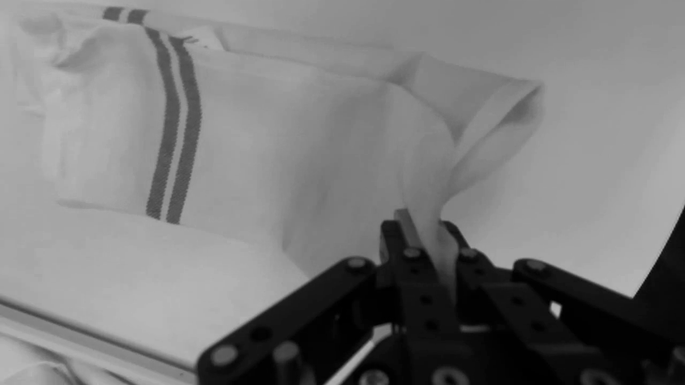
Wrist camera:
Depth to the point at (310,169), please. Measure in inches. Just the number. 9.3
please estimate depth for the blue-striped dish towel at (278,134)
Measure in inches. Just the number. 9.1
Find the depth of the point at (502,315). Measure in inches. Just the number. 3.7
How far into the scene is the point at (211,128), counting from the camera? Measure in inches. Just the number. 9.4
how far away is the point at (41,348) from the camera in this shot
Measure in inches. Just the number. 14.7
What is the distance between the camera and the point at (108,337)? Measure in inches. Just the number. 15.4
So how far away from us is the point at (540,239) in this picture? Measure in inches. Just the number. 10.6
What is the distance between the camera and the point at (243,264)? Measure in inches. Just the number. 12.7
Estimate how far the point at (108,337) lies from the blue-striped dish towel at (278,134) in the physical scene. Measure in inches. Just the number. 12.2
